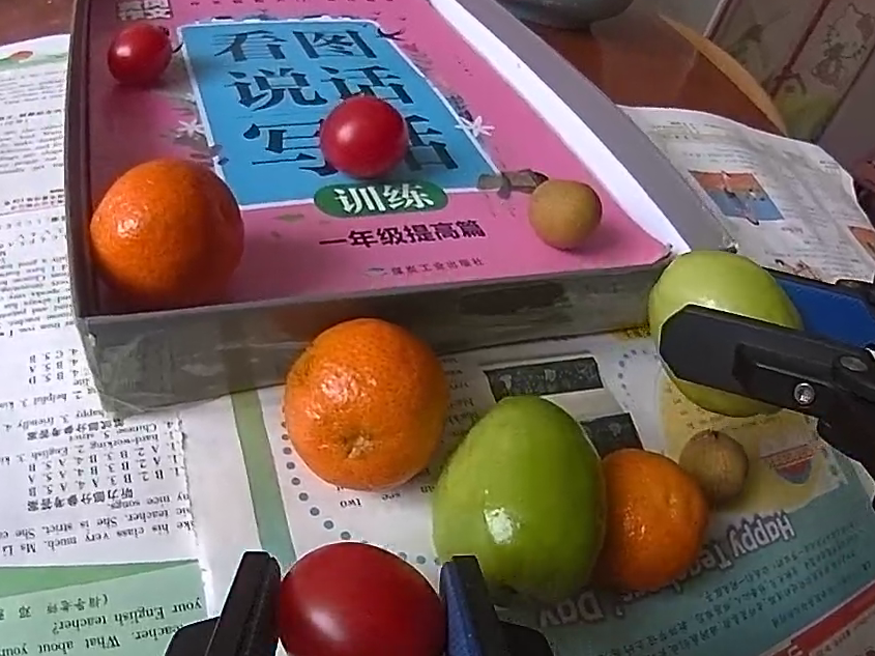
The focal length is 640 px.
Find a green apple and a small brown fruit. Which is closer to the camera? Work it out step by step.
Green apple: at (520, 491), depth ≈ 13.3 cm
Small brown fruit: at (565, 210), depth ≈ 20.9 cm
Depths: 13.3 < 20.9
Closer: green apple
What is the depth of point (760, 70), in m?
1.46
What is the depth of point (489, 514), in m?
0.13
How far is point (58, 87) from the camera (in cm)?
25.9
